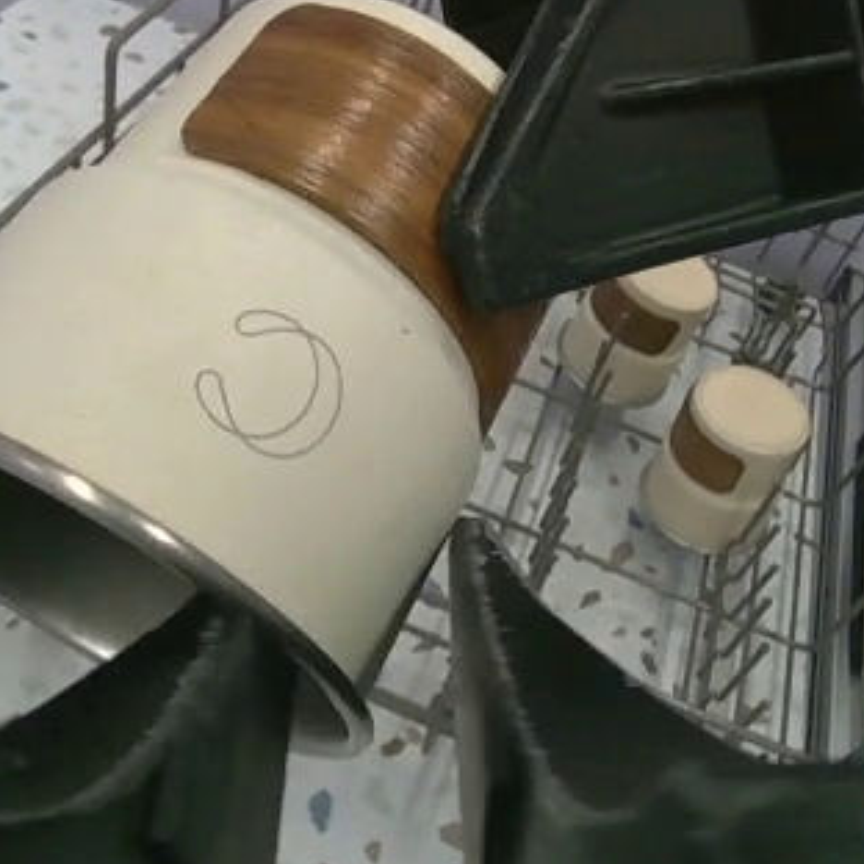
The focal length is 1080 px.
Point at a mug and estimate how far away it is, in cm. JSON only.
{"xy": [217, 372], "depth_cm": 11.3}
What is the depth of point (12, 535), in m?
0.157
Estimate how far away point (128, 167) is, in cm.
12.6
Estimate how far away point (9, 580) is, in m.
0.155
